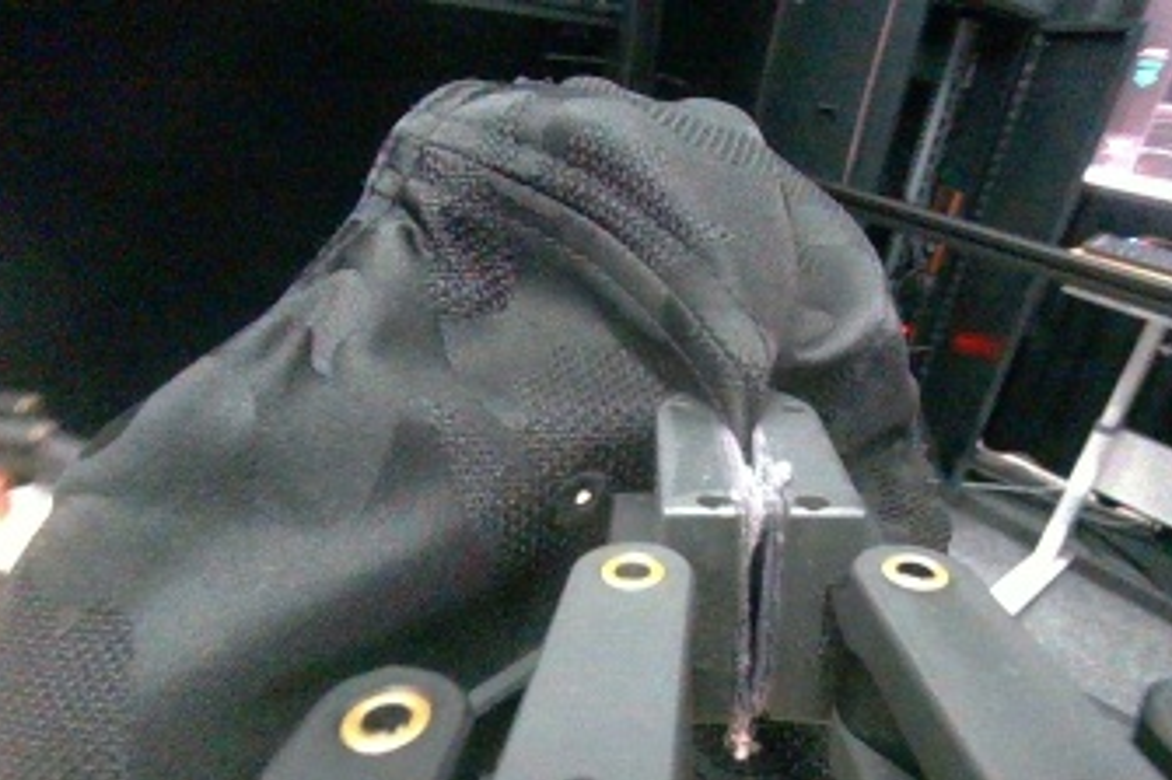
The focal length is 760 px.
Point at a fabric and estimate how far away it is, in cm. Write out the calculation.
Pixel: (586, 264)
Endpoints: (13, 583), (870, 248)
Apparent size = √((870 - 13)² + (583 - 248)²) = 920 px
Real size ≈ 15.5 cm
Depth = focal length · real size / apparent size = 760 · 15.5 / 920 = 12.8 cm
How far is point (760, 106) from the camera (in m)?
1.628
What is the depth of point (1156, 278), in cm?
99.1
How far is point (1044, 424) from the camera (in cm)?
207.5
